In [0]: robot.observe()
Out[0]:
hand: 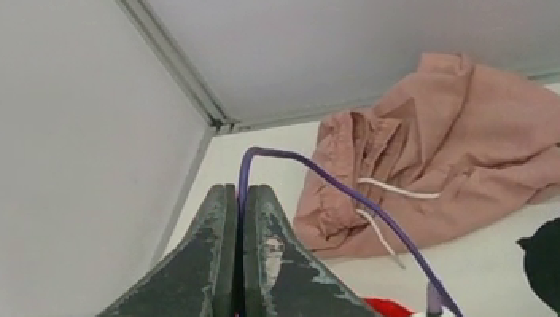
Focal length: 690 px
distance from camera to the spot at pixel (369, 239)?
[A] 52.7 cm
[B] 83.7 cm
[B] 83.7 cm
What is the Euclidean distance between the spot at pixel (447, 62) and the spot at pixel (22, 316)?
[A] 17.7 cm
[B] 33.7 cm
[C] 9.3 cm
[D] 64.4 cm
[D] 64.4 cm
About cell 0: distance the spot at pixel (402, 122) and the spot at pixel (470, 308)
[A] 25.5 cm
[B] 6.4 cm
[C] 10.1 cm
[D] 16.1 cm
[A] 25.5 cm
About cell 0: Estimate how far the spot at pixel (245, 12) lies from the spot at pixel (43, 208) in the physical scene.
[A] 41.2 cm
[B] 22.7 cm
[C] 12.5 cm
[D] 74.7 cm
[A] 41.2 cm
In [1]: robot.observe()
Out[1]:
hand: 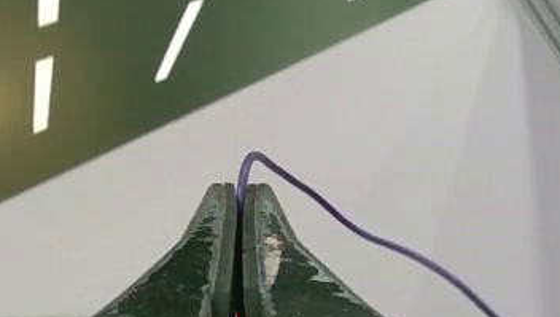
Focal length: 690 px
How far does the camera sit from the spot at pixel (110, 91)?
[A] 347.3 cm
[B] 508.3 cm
[A] 347.3 cm
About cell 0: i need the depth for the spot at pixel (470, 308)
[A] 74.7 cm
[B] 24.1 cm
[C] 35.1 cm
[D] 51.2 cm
[A] 74.7 cm
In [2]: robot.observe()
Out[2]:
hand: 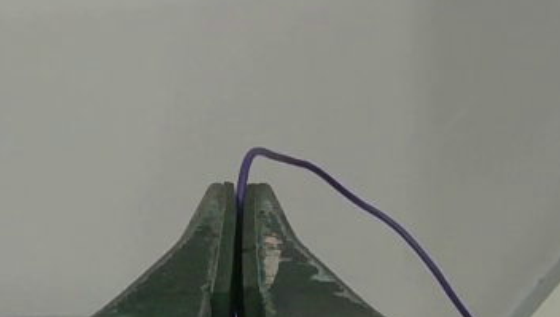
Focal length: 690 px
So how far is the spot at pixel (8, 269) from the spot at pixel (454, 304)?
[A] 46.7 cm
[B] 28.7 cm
[A] 46.7 cm
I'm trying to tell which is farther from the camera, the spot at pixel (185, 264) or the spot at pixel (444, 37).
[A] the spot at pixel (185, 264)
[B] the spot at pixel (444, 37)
[B] the spot at pixel (444, 37)
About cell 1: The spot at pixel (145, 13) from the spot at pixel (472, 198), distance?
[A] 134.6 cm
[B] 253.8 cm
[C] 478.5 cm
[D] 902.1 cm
[B] 253.8 cm
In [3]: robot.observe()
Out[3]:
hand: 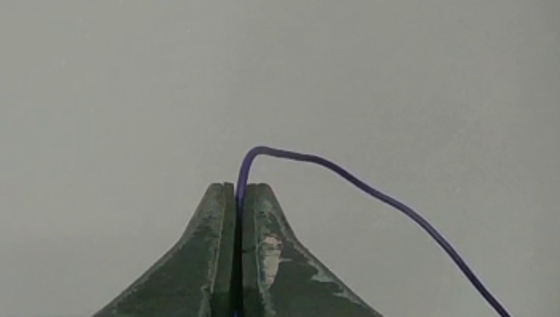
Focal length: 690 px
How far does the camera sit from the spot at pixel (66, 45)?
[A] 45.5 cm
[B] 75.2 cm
[A] 45.5 cm
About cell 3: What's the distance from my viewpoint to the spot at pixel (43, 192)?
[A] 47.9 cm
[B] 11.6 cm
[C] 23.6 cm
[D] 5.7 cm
[A] 47.9 cm
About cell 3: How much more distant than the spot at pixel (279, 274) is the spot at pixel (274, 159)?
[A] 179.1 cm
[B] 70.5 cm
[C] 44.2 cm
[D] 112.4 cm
[C] 44.2 cm
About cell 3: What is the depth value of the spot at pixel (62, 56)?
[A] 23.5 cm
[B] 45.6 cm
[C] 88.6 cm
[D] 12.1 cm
[B] 45.6 cm
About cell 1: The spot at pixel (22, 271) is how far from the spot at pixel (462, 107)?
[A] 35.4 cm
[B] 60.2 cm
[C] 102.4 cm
[B] 60.2 cm
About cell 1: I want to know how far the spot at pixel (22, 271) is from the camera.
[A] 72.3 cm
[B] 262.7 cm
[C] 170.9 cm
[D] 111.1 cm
[A] 72.3 cm
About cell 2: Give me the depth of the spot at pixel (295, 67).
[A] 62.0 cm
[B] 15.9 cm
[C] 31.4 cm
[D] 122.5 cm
[A] 62.0 cm
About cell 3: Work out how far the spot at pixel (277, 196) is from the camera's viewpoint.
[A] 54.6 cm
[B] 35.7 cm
[A] 54.6 cm
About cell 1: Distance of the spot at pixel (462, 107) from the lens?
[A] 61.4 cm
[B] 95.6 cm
[B] 95.6 cm
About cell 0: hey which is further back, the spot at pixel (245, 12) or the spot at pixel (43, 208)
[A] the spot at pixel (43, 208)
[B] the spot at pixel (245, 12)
[B] the spot at pixel (245, 12)
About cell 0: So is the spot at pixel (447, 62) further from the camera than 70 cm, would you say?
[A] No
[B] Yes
[B] Yes
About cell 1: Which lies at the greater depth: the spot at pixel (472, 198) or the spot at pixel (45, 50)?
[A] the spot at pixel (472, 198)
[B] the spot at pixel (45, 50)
[B] the spot at pixel (45, 50)
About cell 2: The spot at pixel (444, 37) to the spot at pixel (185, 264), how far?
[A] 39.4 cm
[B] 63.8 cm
[B] 63.8 cm
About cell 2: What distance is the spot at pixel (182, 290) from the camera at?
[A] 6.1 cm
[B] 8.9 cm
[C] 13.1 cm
[B] 8.9 cm
